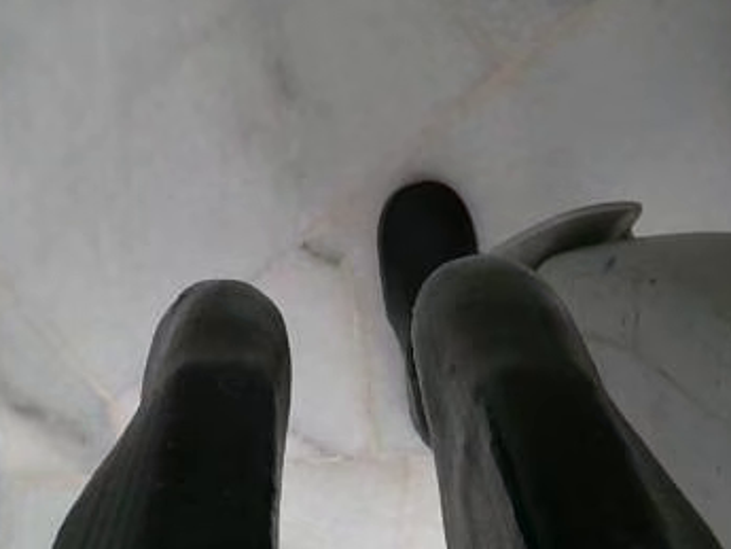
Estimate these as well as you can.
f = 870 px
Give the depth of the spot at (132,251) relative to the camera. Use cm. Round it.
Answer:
63 cm or so.
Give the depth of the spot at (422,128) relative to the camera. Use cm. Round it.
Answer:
62 cm or so.
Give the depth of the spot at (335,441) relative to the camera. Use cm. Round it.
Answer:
65 cm or so.
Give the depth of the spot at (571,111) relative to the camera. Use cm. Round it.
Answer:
62 cm or so.
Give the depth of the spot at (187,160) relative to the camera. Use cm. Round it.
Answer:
62 cm or so.
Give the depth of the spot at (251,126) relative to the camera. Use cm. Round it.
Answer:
62 cm or so.
